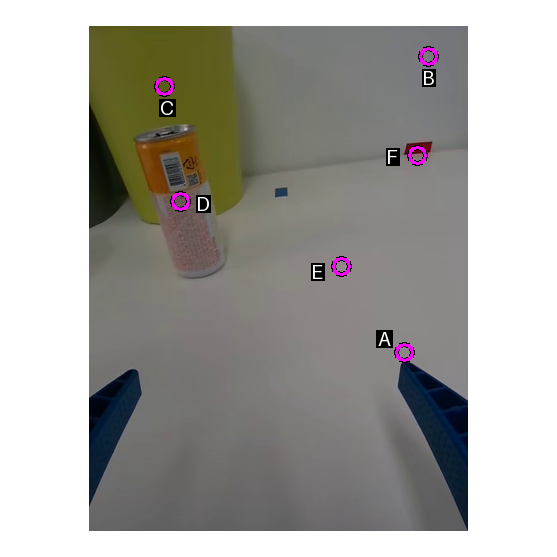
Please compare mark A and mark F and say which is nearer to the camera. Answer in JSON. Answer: {"estimate": "mark A"}
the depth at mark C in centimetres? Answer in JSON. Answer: {"estimate_cm": 36.3}
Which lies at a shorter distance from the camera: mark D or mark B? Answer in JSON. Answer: {"estimate": "mark D"}
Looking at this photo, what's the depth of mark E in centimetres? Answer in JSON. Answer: {"estimate_cm": 33.0}
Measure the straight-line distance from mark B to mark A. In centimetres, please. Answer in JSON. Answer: {"estimate_cm": 49.9}
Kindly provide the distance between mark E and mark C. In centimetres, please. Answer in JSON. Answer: {"estimate_cm": 26.6}
